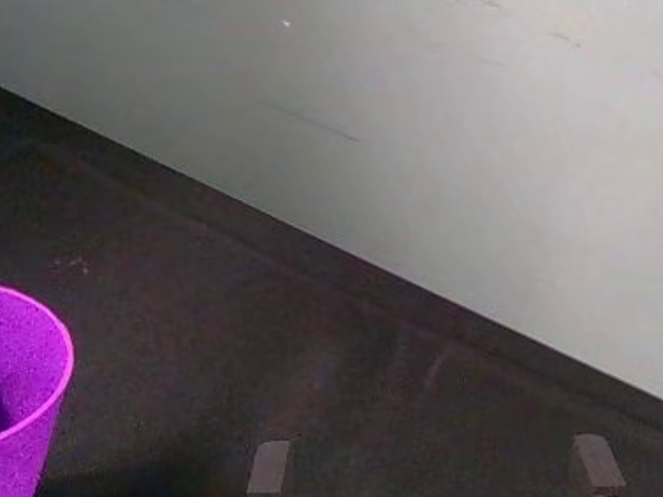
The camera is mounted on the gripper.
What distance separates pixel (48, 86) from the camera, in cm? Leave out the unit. 86.5
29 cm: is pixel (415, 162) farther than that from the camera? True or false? True.
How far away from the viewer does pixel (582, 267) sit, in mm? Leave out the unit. 694
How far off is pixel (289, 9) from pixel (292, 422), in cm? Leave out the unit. 50.4
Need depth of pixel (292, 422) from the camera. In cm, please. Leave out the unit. 31.2
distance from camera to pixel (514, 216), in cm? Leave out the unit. 69.9
